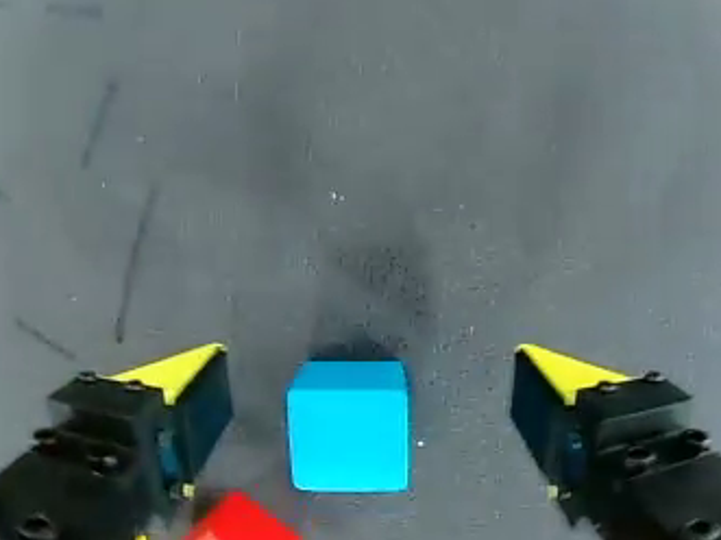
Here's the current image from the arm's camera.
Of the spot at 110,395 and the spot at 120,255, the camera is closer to the spot at 110,395.
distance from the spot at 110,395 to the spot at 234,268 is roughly 7 centimeters
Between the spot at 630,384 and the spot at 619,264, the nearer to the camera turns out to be the spot at 630,384.
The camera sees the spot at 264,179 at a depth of 14 centimeters.
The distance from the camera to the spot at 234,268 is 14 centimeters.
